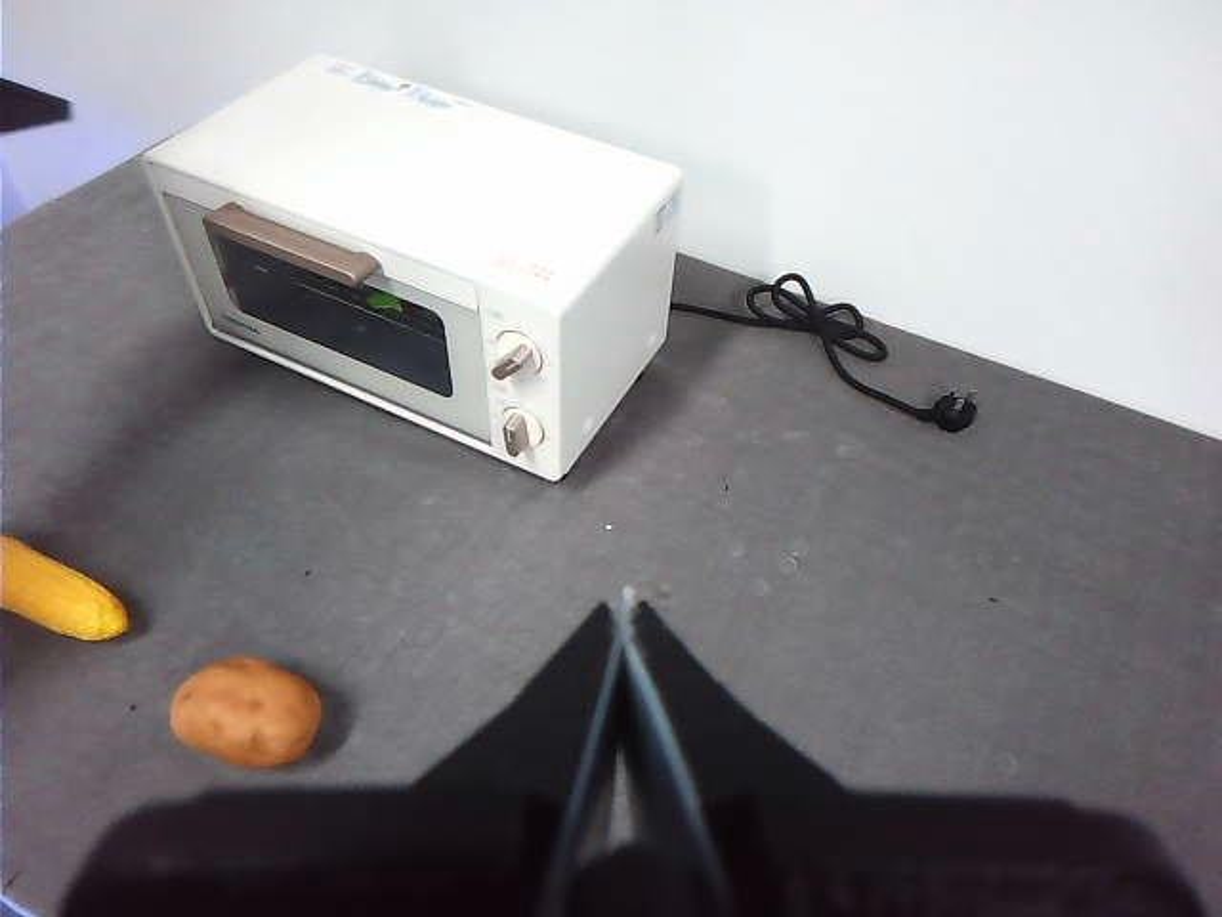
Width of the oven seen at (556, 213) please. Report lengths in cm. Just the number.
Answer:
27
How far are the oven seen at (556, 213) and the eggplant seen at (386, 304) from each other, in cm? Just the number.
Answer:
14
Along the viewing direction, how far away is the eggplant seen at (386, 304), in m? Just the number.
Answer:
0.64
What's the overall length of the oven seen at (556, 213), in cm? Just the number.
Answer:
42
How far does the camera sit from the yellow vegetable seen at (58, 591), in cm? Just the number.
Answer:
58
